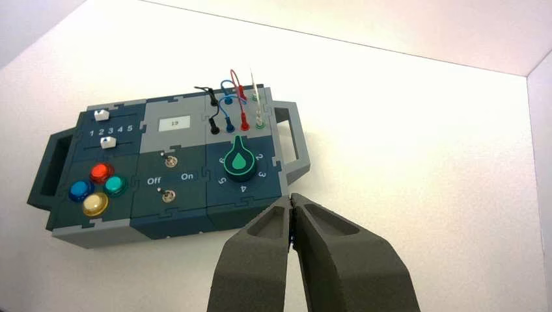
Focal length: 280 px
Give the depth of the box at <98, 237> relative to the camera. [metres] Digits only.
0.375
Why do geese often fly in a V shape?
Flying in a V lets each goose save energy by using the lift from the bird ahead.
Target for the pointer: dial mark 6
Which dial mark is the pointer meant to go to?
Dial mark 6
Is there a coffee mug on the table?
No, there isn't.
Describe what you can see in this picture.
A dark panel with controls and side handles sits on a pale surface, with a black gripper reaching in from the bottom edge.
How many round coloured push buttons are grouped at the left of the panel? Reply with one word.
Four
